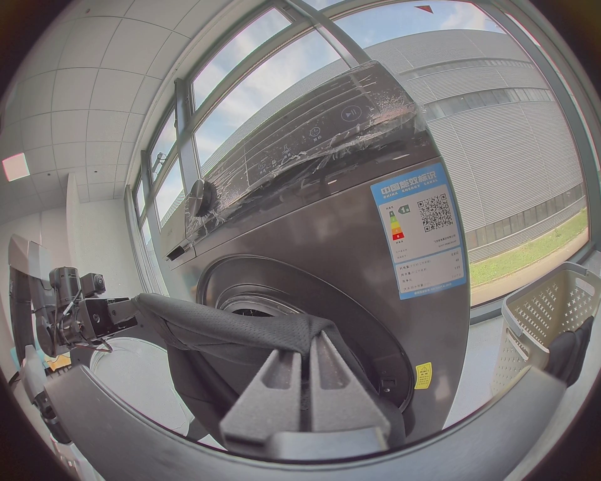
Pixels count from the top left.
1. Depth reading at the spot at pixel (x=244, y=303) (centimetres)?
24.4
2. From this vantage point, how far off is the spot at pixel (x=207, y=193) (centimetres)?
22.0
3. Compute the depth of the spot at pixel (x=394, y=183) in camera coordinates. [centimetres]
12.3
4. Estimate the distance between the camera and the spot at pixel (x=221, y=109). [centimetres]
113.5
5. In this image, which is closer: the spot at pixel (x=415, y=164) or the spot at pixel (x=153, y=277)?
spot at pixel (x=415, y=164)
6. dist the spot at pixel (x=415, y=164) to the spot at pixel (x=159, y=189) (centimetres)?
301.5
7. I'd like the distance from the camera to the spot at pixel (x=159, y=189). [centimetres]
195.4
